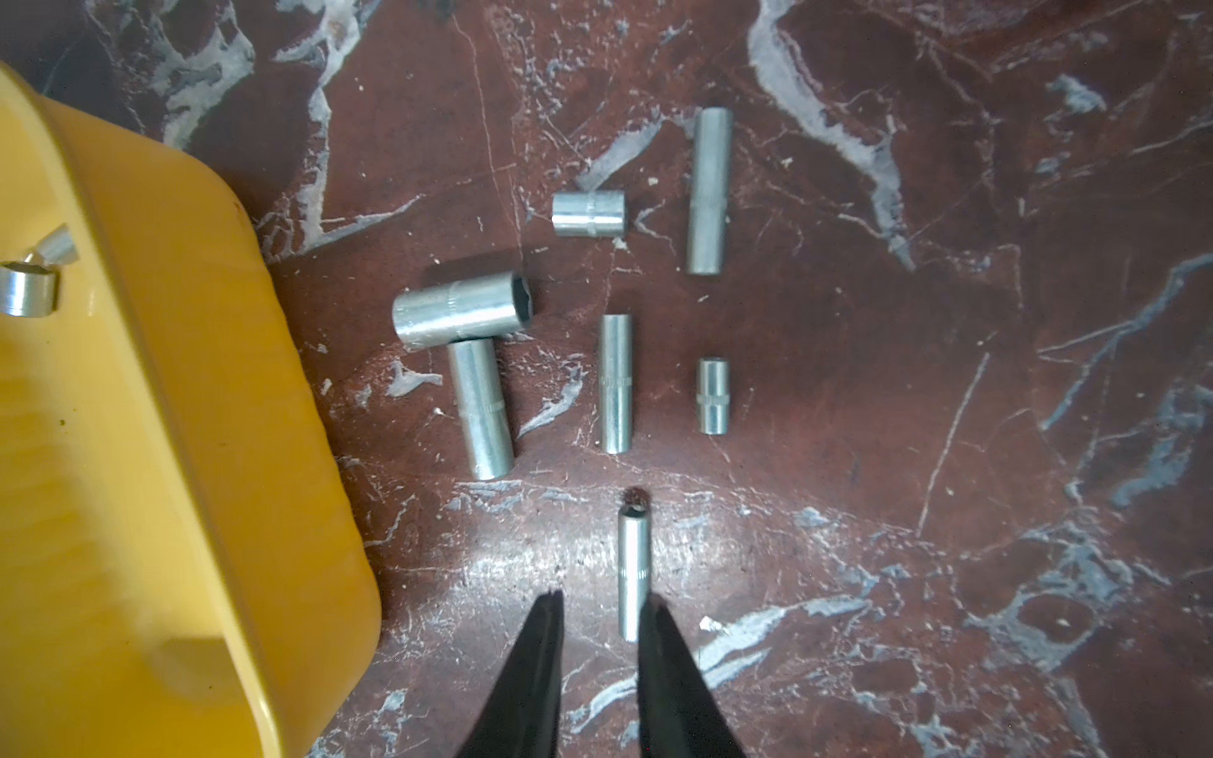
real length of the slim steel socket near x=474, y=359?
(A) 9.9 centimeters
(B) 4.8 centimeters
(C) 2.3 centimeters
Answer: B
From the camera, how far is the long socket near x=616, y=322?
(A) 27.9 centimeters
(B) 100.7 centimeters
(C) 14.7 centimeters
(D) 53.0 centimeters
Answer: C
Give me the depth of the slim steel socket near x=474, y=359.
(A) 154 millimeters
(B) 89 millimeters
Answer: A
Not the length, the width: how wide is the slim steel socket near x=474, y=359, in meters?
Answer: 0.017 meters.
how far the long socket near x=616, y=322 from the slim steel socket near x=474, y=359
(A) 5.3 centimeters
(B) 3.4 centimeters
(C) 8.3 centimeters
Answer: A
